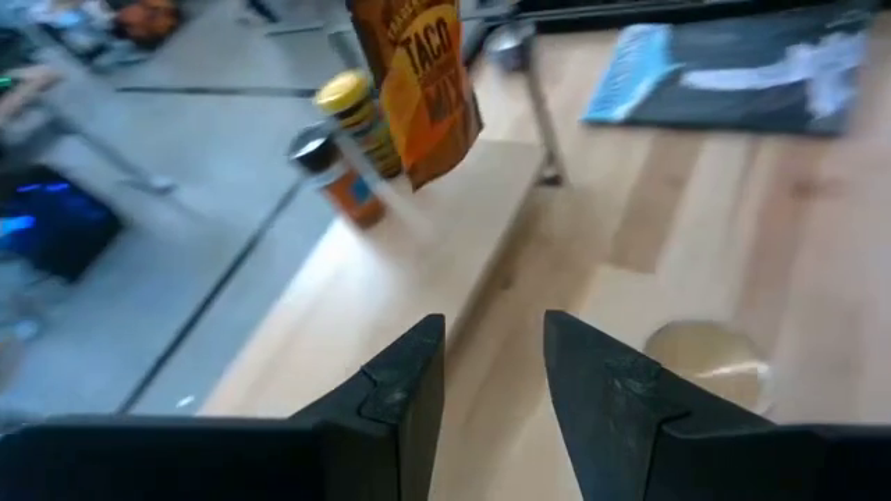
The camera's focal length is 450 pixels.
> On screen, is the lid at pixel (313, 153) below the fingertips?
No.
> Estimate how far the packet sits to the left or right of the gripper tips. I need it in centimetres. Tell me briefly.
3.2 centimetres left or so.
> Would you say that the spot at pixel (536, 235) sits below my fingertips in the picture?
No.
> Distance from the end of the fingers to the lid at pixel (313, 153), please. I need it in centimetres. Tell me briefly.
approx 31.8 centimetres
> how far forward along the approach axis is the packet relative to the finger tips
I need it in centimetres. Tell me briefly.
Still 16.0 centimetres.
